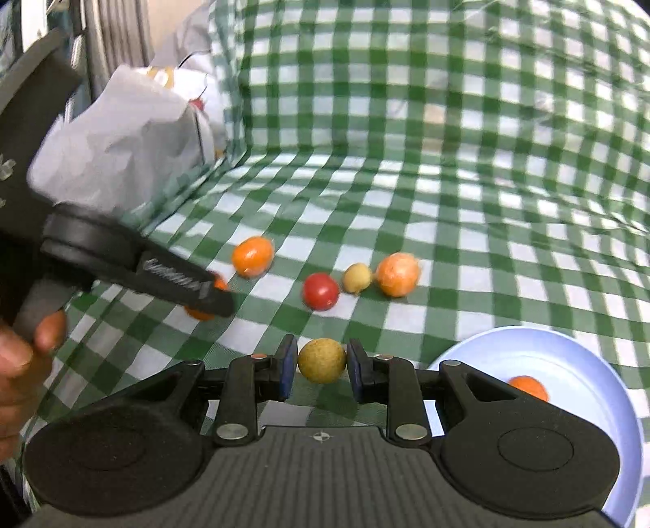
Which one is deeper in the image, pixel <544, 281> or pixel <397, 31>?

Pixel <397, 31> is deeper.

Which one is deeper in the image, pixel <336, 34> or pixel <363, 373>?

Pixel <336, 34> is deeper.

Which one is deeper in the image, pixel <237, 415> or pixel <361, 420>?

Pixel <361, 420> is deeper.

